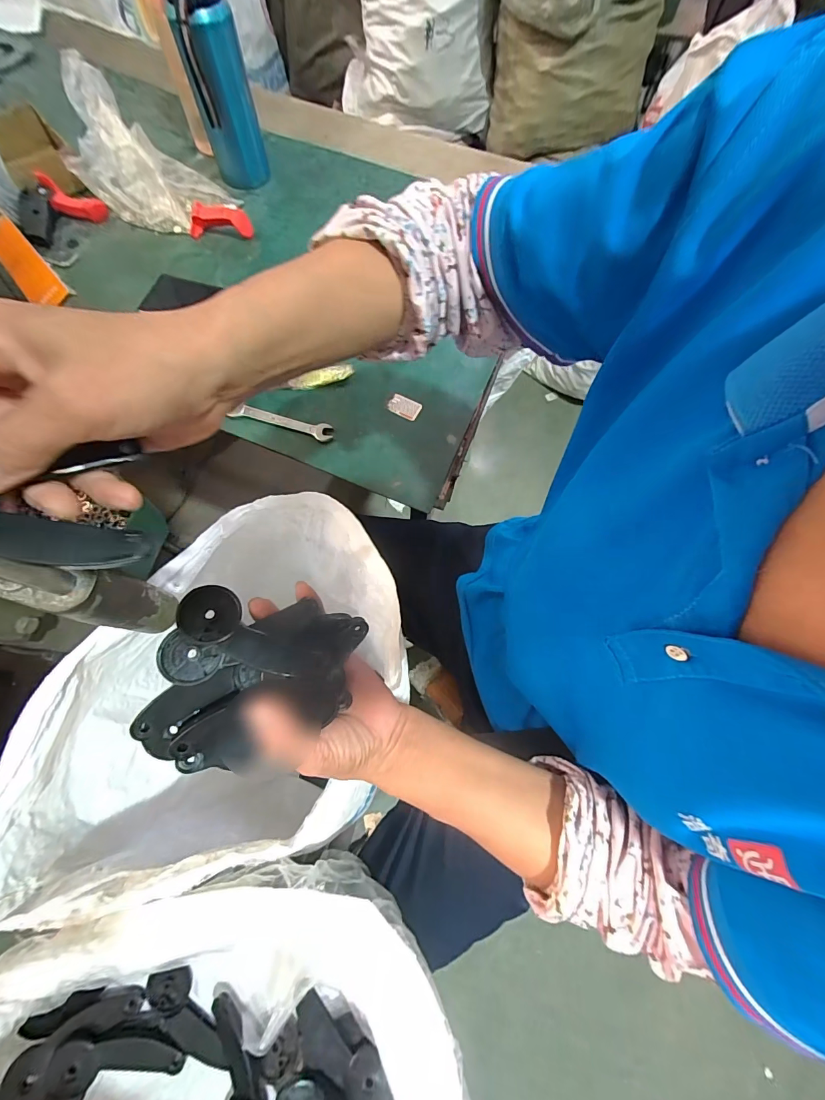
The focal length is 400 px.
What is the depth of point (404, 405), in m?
0.52
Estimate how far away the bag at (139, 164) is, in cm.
53.0
